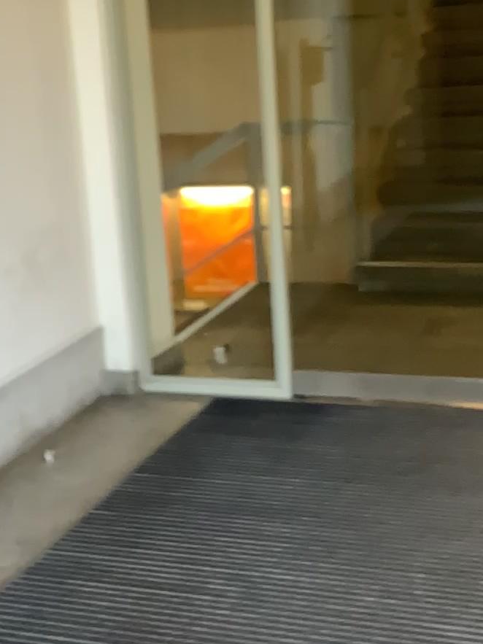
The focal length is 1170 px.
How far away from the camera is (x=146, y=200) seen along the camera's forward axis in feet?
16.2

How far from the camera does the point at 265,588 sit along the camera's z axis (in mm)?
3197

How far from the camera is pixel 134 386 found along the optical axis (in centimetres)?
494

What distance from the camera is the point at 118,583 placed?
10.7ft

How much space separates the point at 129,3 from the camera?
4.66 meters

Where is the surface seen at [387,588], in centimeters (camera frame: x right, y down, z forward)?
(39, 71, 316)

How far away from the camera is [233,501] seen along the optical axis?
149 inches

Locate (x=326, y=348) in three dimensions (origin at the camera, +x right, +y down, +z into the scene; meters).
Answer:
(0.36, 0.11, 4.94)

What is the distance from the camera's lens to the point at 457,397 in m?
4.55

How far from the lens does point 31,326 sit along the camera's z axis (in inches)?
175

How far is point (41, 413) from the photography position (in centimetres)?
449
